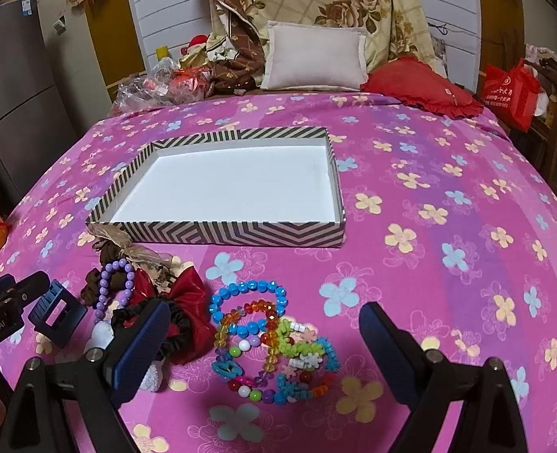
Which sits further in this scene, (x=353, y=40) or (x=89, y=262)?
(x=353, y=40)

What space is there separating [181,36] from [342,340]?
1.375 meters

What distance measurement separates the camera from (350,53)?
771 mm

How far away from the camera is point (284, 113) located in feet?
1.628

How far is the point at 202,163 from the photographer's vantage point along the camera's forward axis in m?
0.396

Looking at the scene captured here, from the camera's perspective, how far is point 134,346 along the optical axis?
0.226 feet

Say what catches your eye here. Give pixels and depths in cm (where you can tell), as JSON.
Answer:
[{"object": "red bow", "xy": [188, 301], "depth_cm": 19.4}, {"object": "red bag", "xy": [509, 92]}, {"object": "grey fridge", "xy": [10, 98]}, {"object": "purple bead bracelet", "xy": [105, 287]}, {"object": "shallow striped box", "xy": [232, 232], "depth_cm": 24.6}]

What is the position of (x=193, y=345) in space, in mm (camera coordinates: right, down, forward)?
(-65, 92, 168)

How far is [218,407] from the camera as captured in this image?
0.148m

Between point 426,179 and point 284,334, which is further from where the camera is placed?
point 426,179

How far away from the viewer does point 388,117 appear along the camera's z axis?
0.505 metres

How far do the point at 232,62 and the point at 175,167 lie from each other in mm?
675

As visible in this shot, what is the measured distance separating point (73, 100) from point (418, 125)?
1.995 metres

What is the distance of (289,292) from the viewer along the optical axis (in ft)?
0.722

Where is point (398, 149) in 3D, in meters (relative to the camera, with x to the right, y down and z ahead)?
(0.219, -0.140, 0.395)

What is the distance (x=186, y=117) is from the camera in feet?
1.983

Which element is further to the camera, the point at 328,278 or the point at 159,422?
the point at 328,278

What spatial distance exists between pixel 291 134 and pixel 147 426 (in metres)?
0.432
